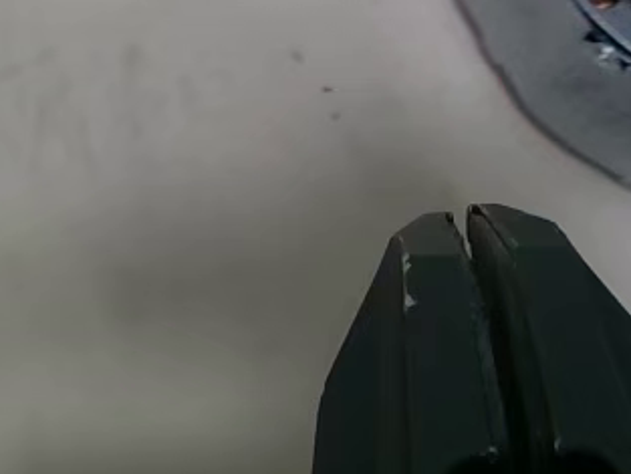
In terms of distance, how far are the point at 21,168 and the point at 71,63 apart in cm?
1.9

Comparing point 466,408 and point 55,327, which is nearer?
point 466,408

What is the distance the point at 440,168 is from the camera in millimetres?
126

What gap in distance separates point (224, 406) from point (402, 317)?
4.1 centimetres

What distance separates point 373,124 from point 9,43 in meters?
0.059

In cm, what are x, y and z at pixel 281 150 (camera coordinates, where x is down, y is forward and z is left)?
(-1.4, 12.4, 0.5)

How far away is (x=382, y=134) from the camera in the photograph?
0.127 m

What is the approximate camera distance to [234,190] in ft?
0.396

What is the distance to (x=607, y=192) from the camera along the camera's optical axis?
12.7 centimetres

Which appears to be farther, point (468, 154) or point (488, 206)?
point (468, 154)

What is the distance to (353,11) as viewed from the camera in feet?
0.444

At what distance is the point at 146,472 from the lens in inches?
4.05

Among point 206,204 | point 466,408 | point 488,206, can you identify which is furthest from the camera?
point 206,204

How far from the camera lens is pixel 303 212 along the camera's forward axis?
120 millimetres

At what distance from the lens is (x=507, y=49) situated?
5.30 inches

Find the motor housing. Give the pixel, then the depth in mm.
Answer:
(613, 89), 122 mm

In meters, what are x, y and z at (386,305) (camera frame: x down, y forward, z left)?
(0.007, 0.078, -0.007)
